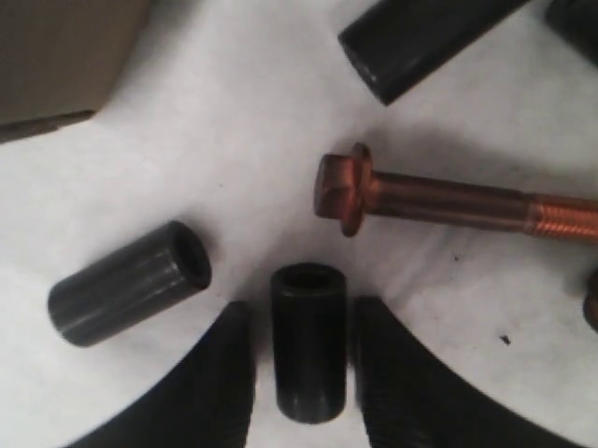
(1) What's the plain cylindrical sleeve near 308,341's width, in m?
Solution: 0.017 m
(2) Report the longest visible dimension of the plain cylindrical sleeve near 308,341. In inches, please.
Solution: 1.5 in
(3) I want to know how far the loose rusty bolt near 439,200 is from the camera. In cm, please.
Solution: 10.1 cm
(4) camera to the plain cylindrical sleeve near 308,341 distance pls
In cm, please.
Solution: 10.5 cm
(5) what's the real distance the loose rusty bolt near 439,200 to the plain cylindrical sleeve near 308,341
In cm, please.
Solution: 4.3 cm
